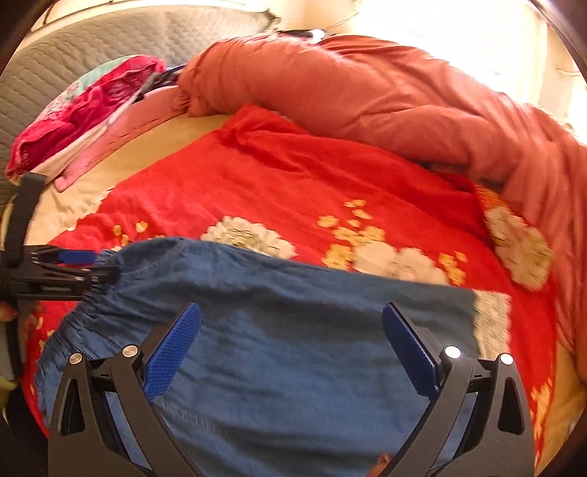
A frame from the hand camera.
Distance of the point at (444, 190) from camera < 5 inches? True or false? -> False
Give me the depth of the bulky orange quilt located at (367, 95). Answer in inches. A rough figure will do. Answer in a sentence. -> The distance from the camera to the bulky orange quilt located at (367, 95) comes out to 13 inches.
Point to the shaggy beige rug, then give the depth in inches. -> No shaggy beige rug in view, so I can't say.
